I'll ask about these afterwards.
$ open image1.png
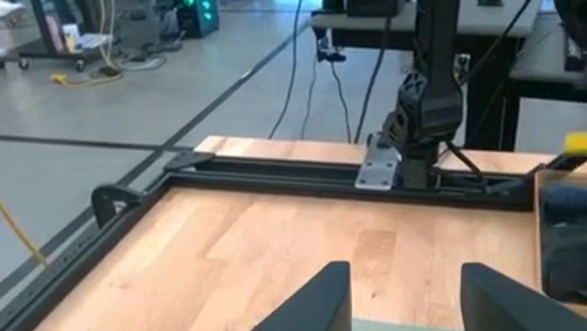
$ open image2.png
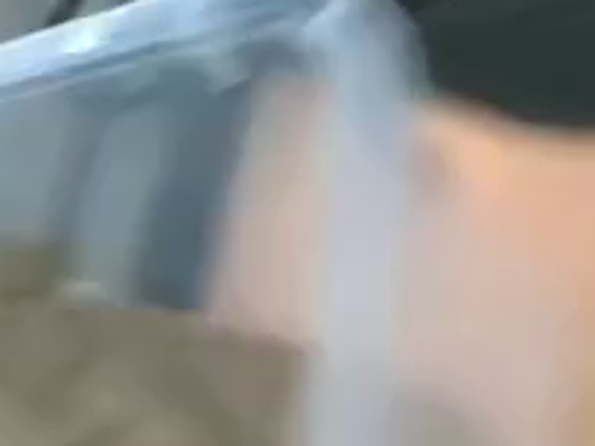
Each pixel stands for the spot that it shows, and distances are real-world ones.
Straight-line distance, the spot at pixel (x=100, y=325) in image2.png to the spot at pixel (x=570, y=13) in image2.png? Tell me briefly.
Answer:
Estimated: 17 centimetres.
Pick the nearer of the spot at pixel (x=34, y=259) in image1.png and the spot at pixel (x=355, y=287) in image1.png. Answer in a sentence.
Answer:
The spot at pixel (x=355, y=287) in image1.png is closest.
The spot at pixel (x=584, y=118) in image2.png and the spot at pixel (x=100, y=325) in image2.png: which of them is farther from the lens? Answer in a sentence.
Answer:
The spot at pixel (x=584, y=118) in image2.png is the farther one.
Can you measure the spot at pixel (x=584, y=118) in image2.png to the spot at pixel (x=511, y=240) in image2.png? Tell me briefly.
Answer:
approx 4 centimetres
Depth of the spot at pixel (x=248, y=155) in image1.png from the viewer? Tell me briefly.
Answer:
Close to 86 centimetres.
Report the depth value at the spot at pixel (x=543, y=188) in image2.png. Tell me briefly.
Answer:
Around 30 centimetres.
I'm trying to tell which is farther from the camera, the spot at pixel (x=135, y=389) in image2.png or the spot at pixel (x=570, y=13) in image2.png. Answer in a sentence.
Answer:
That's the spot at pixel (x=570, y=13) in image2.png.
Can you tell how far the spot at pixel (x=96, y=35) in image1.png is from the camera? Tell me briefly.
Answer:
About 457 centimetres.
